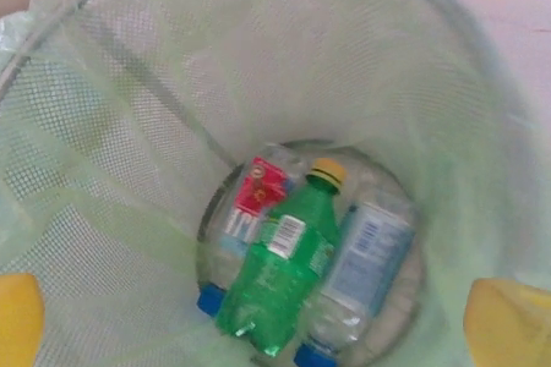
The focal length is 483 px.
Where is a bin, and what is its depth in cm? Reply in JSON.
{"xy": [104, 79], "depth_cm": 28.7}
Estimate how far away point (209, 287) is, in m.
0.43
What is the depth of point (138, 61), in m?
0.30
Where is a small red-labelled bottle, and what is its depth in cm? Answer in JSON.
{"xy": [257, 188], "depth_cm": 42.8}
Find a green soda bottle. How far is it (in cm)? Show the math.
Position in the image: (282, 270)
Edges: (247, 339), (330, 173)
Apparent span = sqrt((330 - 247)**2 + (339 - 173)**2) = 186 px
Actual span ~ 15.1 cm
Distance = focal length * actual span / apparent span = 483 * 15.1 / 186 = 39.2 cm
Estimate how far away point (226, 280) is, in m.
0.43
